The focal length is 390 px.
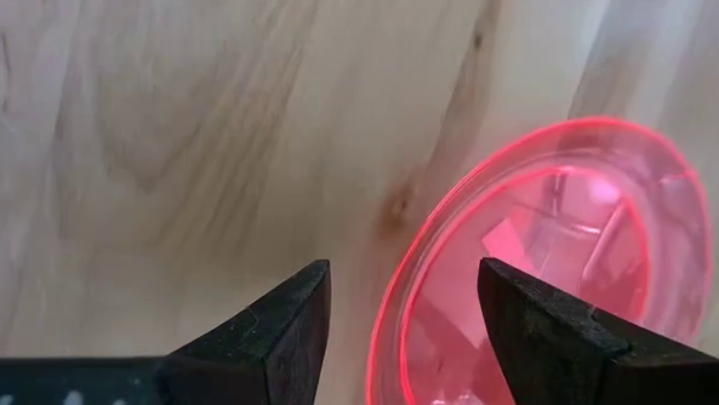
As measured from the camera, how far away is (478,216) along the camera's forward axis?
5.02 inches

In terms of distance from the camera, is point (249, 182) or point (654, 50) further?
point (654, 50)

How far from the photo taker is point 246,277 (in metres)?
0.104

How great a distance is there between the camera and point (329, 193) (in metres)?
0.108

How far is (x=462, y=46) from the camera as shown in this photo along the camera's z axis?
0.116 meters

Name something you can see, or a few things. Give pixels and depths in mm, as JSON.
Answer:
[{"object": "pink plate", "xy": [565, 245], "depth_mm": 146}]

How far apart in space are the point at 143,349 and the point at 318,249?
1.97 inches

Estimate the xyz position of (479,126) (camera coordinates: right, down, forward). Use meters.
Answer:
(0.038, -0.024, 0.123)

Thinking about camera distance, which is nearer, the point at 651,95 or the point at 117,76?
the point at 117,76

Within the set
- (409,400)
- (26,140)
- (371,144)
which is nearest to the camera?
(26,140)

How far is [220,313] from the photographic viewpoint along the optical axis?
0.337 feet

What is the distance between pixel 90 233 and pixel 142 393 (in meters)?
0.069

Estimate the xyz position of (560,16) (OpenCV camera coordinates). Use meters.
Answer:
(0.066, -0.061, 0.128)

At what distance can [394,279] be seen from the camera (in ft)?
0.397

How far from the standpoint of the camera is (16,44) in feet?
0.259

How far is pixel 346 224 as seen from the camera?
112mm

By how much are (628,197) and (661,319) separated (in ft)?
0.235
